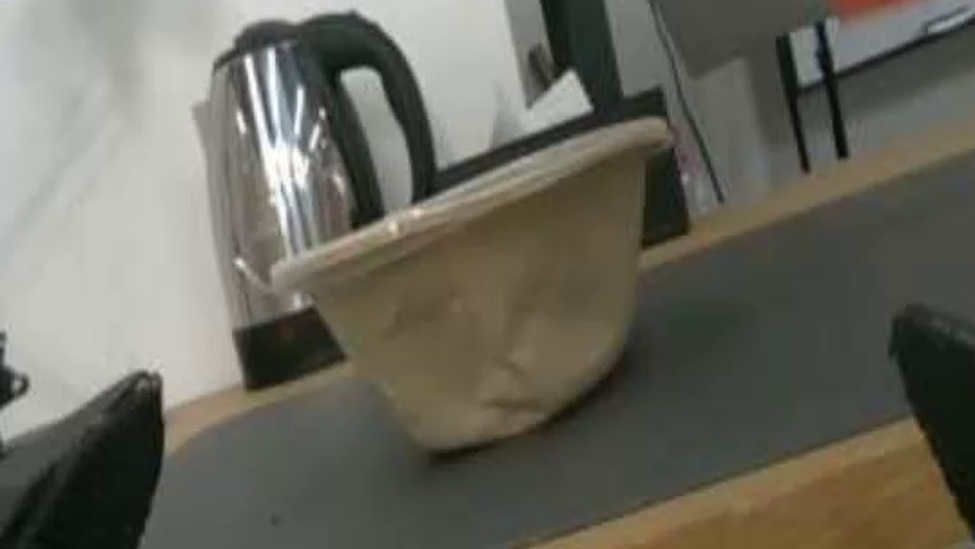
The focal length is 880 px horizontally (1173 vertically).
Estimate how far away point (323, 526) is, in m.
0.33
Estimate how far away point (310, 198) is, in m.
0.78
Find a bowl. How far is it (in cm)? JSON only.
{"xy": [482, 303], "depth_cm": 30.8}
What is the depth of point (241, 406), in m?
0.75
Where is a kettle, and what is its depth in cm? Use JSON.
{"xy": [283, 136], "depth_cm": 77.7}
